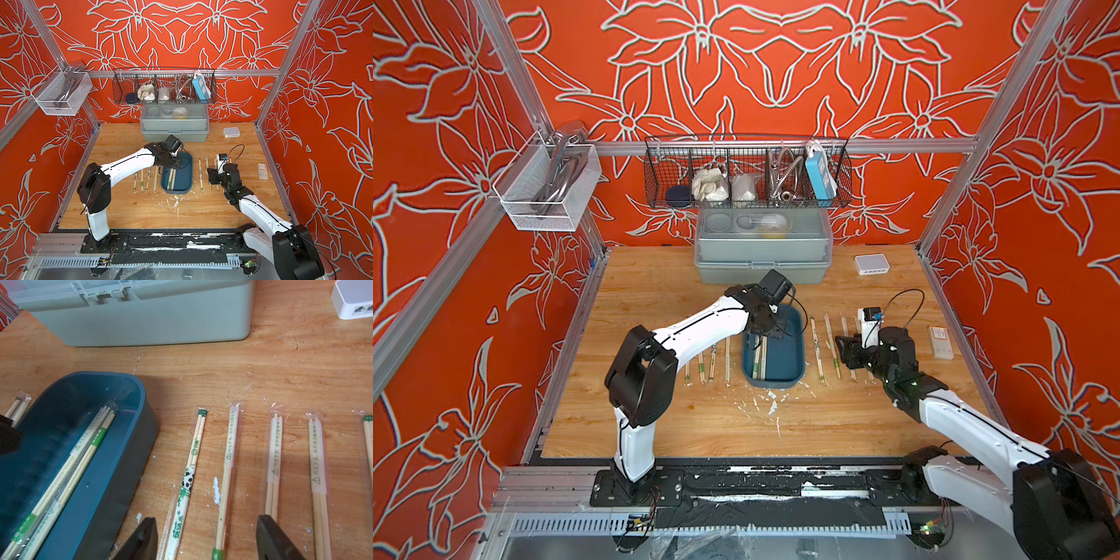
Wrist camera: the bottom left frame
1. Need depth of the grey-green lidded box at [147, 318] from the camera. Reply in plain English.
Close to 12.0 in.
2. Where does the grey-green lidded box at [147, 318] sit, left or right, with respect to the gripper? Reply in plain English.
The answer is left.
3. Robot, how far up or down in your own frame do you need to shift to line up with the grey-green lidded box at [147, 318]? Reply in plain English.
Estimate: 3.4 in up.
